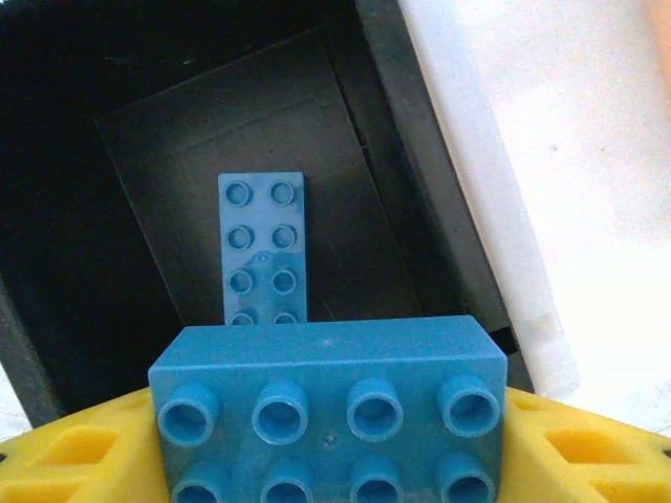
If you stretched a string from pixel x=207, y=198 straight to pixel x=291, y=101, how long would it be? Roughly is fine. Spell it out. fifty-three millimetres
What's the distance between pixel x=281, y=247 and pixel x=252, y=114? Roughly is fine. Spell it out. fifty-nine millimetres
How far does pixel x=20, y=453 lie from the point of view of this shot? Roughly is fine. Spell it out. sixty-three millimetres
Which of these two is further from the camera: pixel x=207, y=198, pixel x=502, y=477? pixel x=207, y=198
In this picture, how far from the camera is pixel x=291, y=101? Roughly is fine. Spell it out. one hundred sixty-six millimetres
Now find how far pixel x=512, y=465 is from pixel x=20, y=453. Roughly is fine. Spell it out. eighty-two millimetres
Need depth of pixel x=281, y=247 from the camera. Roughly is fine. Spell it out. one hundred forty-seven millimetres
